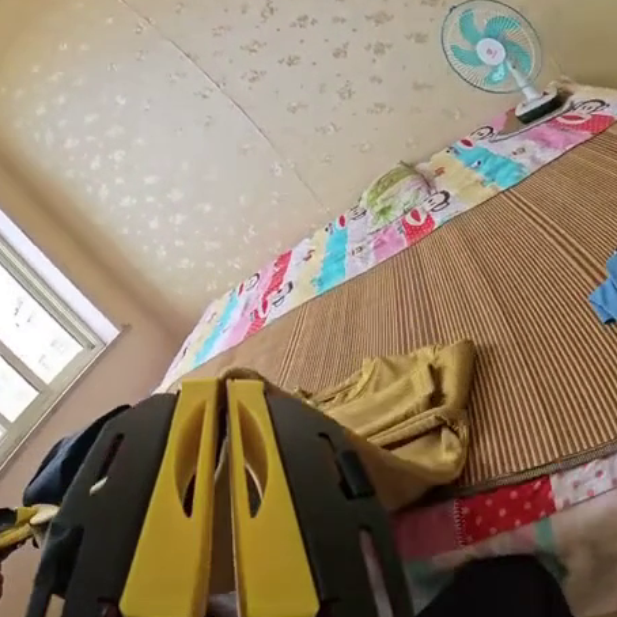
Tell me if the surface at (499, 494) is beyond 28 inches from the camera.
No
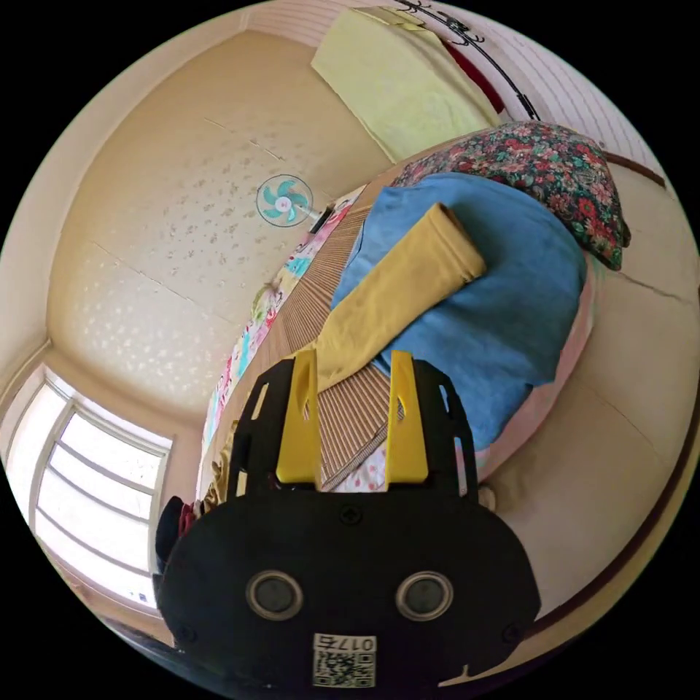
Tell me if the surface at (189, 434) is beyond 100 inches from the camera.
No
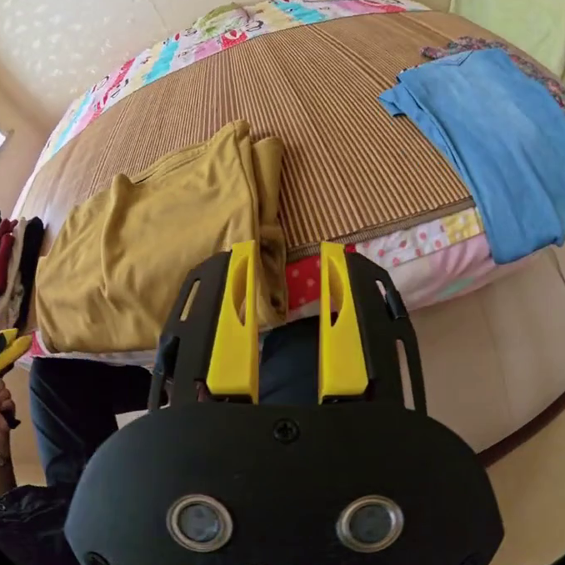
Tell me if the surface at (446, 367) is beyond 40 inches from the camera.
No
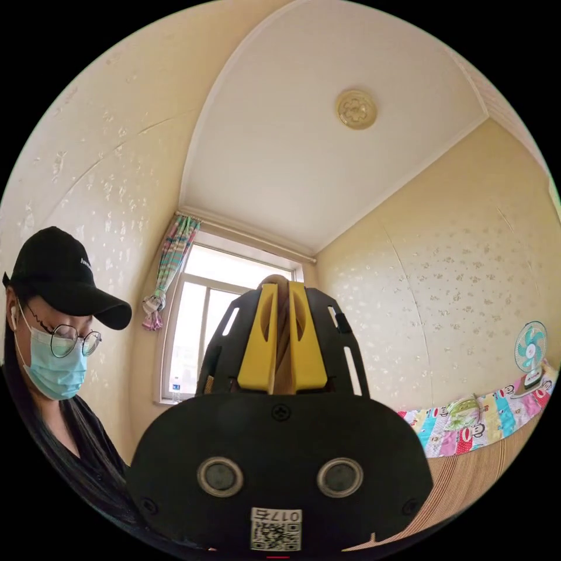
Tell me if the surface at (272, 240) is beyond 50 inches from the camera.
Yes
